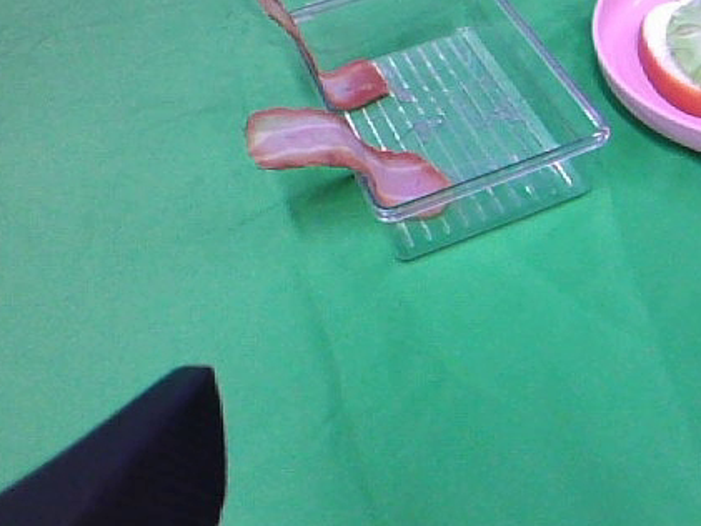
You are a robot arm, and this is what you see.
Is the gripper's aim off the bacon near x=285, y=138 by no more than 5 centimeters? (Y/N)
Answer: N.
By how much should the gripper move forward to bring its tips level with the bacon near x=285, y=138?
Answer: 0.299 meters.
